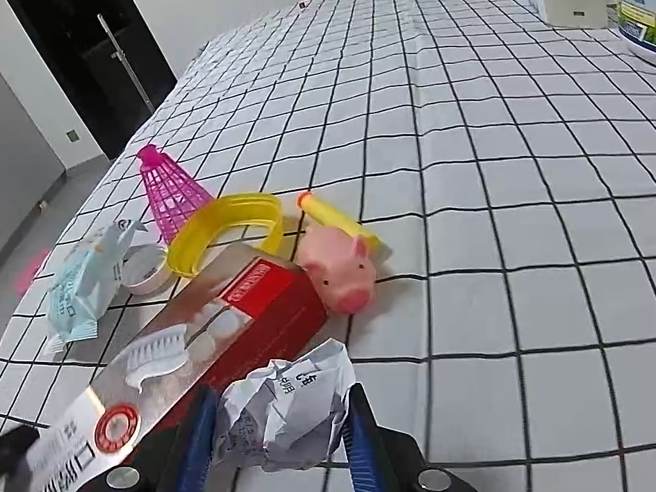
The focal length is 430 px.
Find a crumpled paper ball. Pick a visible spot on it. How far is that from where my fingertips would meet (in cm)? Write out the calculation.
Where the fingertips would meet: pixel (281, 419), depth: about 12.9 cm
Crumpled paper ball: pixel (286, 414), depth: about 10.7 cm
Ahead = object depth - fingertip depth = 10.7 - 12.9 = -2.2 cm
Right of the fingertips: about 0.1 cm
Down from the fingertips: about -0.8 cm
Straight-line distance = sqrt(ahead^2 + right^2 + down^2) = sqrt((-2.2)^2 + 0.1^2 + (-0.8)^2) = 2.3 cm
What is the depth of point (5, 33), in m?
2.055
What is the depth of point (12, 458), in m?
0.167
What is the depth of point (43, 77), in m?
2.351
